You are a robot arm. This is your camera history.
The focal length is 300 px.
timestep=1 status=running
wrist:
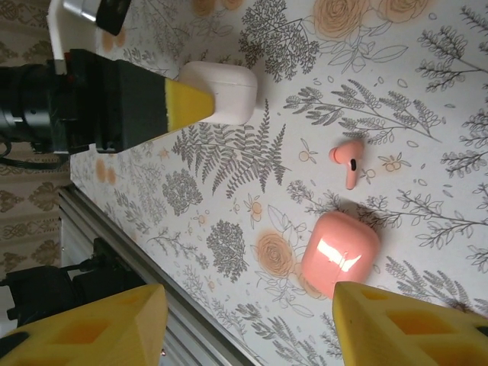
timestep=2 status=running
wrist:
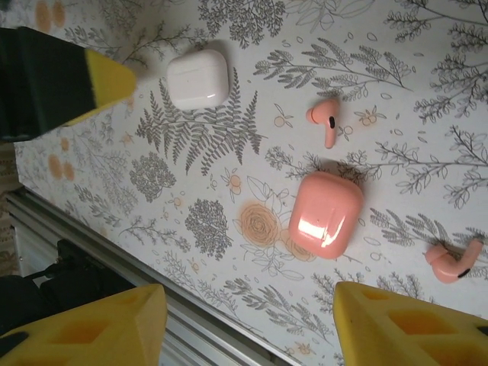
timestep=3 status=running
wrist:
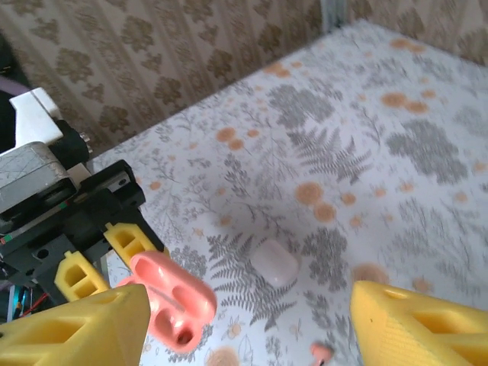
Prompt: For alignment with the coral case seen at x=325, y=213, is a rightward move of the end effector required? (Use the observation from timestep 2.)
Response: Yes

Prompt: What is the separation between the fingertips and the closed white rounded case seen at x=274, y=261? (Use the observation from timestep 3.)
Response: 28.3 centimetres

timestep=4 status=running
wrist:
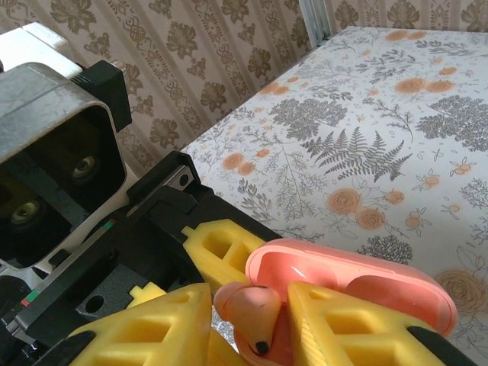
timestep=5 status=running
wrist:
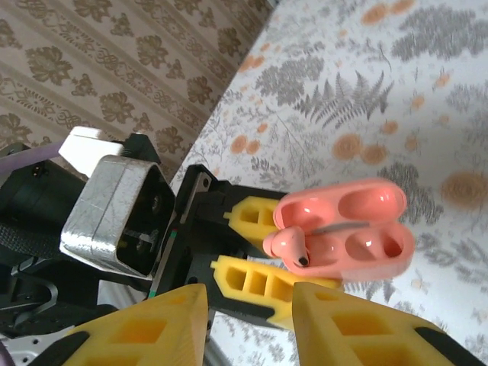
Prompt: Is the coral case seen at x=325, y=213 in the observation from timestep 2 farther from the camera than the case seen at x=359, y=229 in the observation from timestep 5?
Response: Yes

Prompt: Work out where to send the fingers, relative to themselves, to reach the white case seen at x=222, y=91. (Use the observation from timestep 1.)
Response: 1.8 centimetres left, 4.0 centimetres up, 15.8 centimetres forward

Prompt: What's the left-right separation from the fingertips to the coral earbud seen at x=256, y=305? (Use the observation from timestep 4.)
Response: 0.2 centimetres right

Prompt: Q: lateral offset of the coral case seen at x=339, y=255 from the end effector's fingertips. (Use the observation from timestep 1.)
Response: 6.1 centimetres right

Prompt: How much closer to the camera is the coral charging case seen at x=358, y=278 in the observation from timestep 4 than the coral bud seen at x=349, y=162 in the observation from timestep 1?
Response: 10.4 centimetres

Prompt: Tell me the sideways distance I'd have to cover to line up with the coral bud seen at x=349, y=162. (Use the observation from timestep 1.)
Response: 6.6 centimetres right

